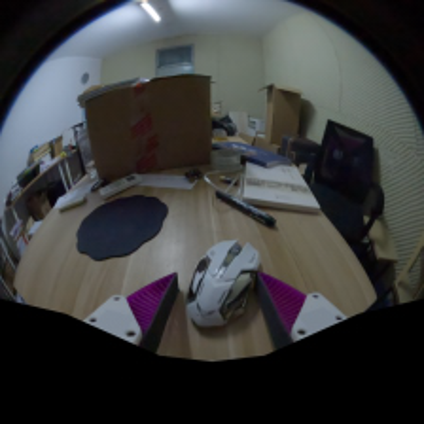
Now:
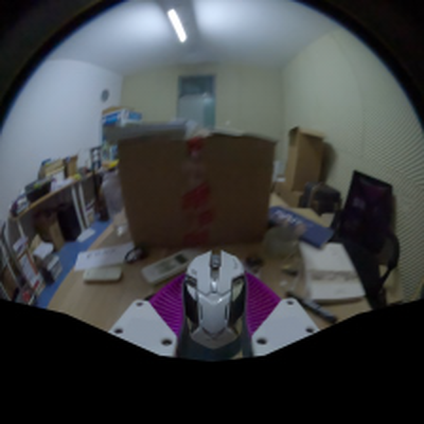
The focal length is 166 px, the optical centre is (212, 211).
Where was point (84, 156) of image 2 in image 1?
[68, 135]
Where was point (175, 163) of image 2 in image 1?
[125, 104]
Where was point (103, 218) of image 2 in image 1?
hidden
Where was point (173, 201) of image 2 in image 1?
[125, 133]
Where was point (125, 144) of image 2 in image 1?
[91, 100]
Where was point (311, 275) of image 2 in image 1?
[248, 181]
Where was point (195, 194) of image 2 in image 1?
[141, 124]
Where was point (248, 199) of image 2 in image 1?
[187, 124]
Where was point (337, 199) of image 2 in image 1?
[316, 151]
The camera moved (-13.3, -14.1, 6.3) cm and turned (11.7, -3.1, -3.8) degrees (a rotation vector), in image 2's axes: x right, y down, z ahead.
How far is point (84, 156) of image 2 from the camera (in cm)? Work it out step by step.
Match in image 1: (68, 135)
Lens distortion: too large to triangulate
Estimated depth ~ 215.0 cm
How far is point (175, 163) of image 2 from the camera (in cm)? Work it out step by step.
Match in image 1: (125, 104)
Lens distortion: too large to triangulate
Estimated depth ~ 37.4 cm
